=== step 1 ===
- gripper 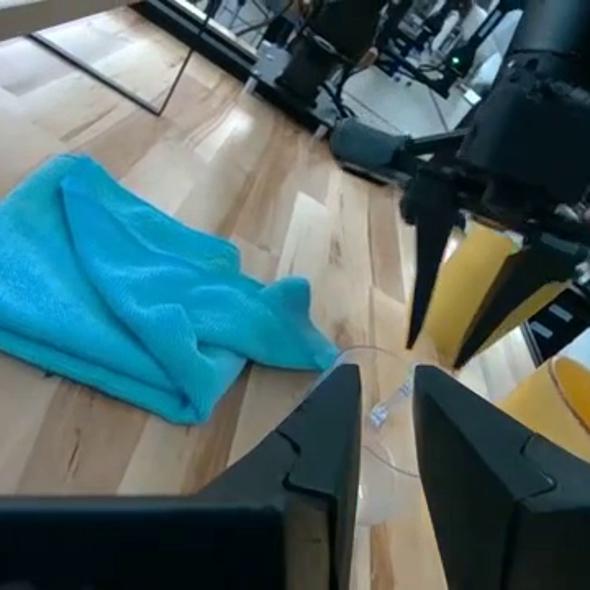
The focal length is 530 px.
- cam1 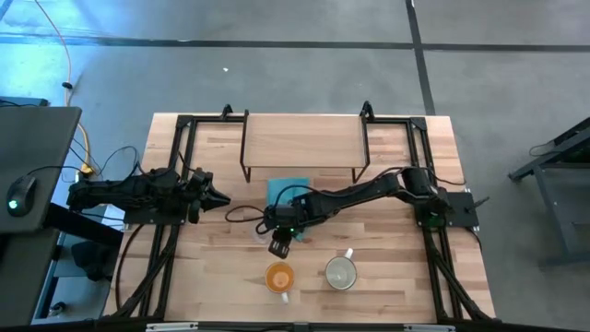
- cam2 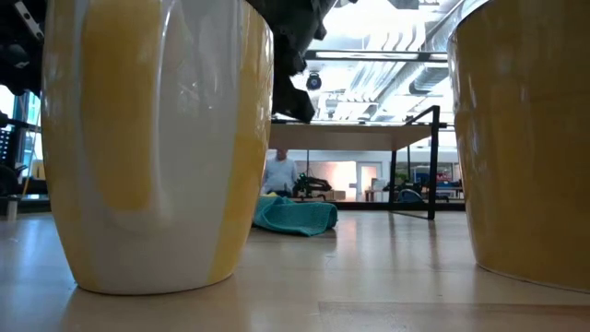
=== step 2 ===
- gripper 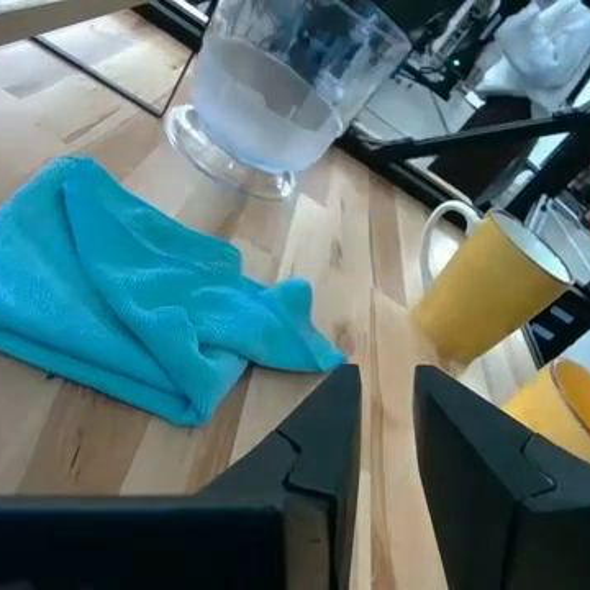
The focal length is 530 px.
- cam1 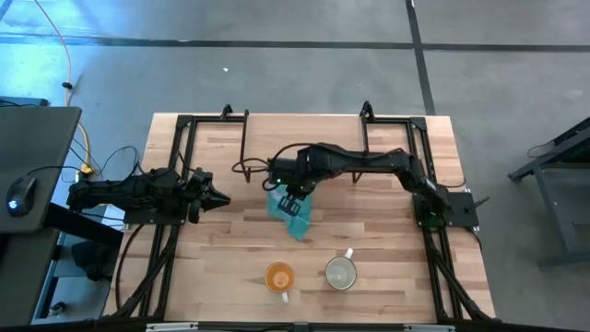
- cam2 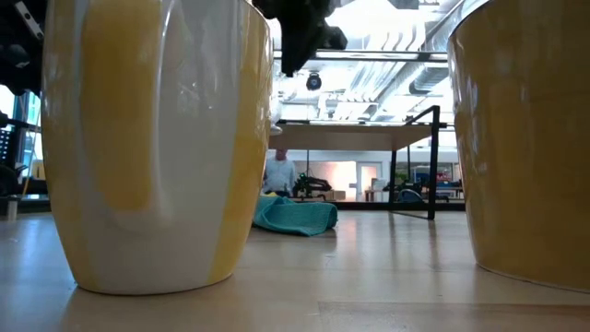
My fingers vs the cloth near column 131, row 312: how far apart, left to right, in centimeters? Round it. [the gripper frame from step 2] Left 12 centimeters.
